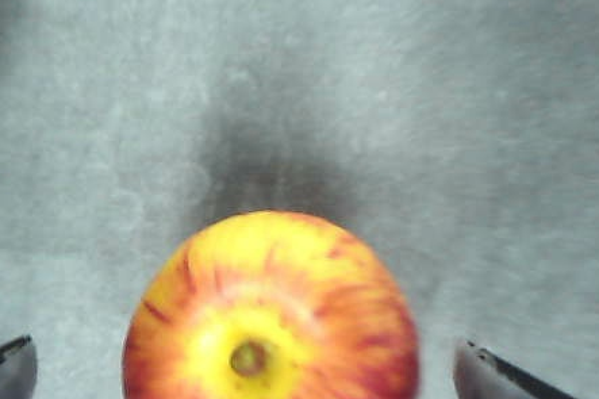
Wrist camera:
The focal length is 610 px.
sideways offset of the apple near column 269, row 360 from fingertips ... right 0.1 in
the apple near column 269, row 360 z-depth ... 5.2 in
